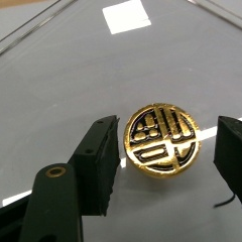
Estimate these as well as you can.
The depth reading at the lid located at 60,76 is 14.5 centimeters.
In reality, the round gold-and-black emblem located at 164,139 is 3.2 centimeters wide.
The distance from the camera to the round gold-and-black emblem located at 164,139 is 9.3 centimeters.
